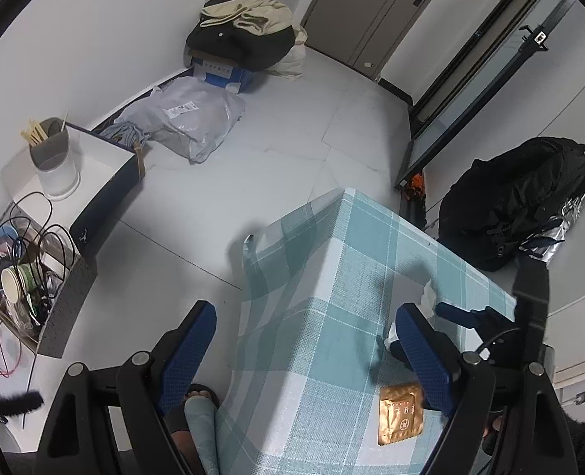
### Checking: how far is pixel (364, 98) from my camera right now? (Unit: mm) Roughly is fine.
Pixel (364, 98) has a depth from the camera of 1590 mm.

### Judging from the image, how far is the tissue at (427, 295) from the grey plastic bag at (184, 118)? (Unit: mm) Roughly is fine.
The straight-line distance between the tissue at (427, 295) and the grey plastic bag at (184, 118) is 774 mm.

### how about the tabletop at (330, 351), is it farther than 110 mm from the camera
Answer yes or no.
Yes

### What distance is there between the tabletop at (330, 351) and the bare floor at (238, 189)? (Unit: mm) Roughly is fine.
The Euclidean distance from the tabletop at (330, 351) to the bare floor at (238, 189) measures 670 mm.

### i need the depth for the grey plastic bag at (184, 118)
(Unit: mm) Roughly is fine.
Relative to the camera, the grey plastic bag at (184, 118) sits at a depth of 678 mm.

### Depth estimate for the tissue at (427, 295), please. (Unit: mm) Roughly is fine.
The camera is separated from the tissue at (427, 295) by 267 mm.

